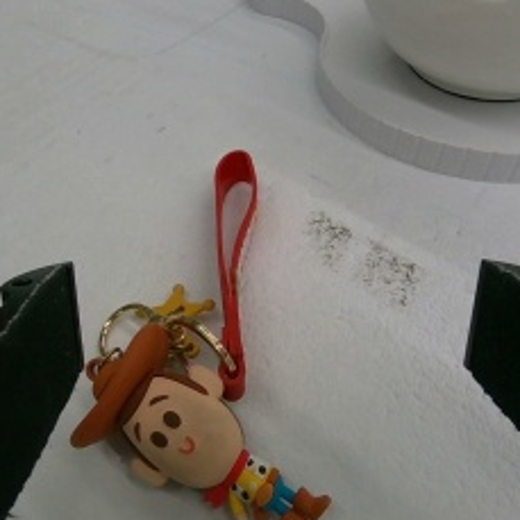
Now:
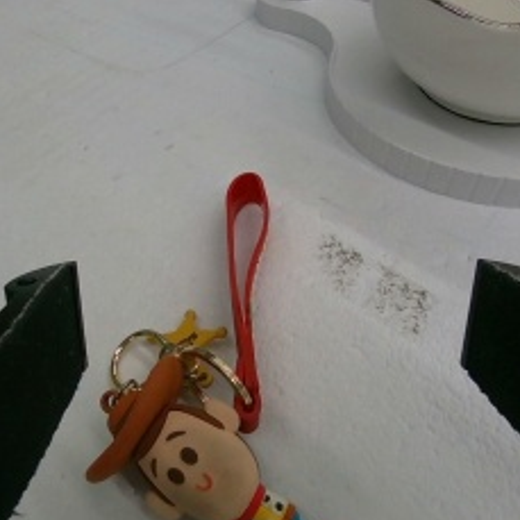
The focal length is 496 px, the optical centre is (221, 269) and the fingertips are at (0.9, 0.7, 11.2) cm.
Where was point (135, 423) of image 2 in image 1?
[118, 387]
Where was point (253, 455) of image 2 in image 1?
[236, 420]
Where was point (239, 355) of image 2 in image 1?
[225, 324]
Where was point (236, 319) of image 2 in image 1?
[222, 290]
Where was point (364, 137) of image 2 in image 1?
[354, 116]
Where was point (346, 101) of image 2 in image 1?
[336, 81]
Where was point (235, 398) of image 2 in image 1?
[219, 366]
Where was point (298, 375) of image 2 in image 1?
[285, 347]
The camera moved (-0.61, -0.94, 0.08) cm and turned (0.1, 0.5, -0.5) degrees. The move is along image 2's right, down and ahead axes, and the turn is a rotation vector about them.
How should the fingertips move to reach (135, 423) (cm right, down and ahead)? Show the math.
Match in image 1: (118, 387)
Lens distortion: small
Without the rotation = (118, 387) rotated by (-0.1, -0.5, 0.5) degrees = (112, 387)
Disparity in y = 387 - 423 = -36 px
Pixels from centre = 387 - 269 = 118 px
Depth = (focal length × move down - pixels from centre × move ahead) / disparity = (496 × (-0.94) - 118 × 0.08) / (-36) = (-466.24 - 9.44) / (-36) = -475.68 / (-36) = 13.2 cm
Right of the camera = (x - centre x) × depth / focal length = (135 - 221) × 13.2 / 496 = -2.3 cm
Down from the camera = (y - centre y) × depth / focal length = (423 - 269) × 13.2 / 496 = 4.1 cm
Offset = (right, down, depth) - fingertips = (-2.3, 4.1, 13.2) - (0.9, 0.7, 11.2) = (-3.2, 3.4, 2.0) cm
Would the fingertips close on that exact spot? no
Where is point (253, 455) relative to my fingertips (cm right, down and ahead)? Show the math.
Match in image 1: (236, 420)
Lens distortion: small
Without the rotation = (236, 420) rotated by (-0.1, -0.5, 0.5) degrees = (230, 421)
Disparity in y = 421 - 455 = -34 px
Pixels from centre = 421 - 269 = 152 px
Depth = (focal length × move down - pixels from centre × move ahead) / disparity = (496 × (-0.94) - 152 × 0.08) / (-34) = (-466.24 - 12.16) / (-34) = -478.4 / (-34) = 14.1 cm
Right of the camera = (x - centre x) × depth / focal length = (253 - 221) × 14.1 / 496 = 0.9 cm
Down from the camera = (y - centre y) × depth / focal length = (455 - 269) × 14.1 / 496 = 5.3 cm
Offset = (right, down, depth) - fingertips = (0.9, 5.3, 14.1) - (0.9, 0.7, 11.2) = (0.0, 4.6, 2.9) cm
Would the fingertips close on that exact spot? no
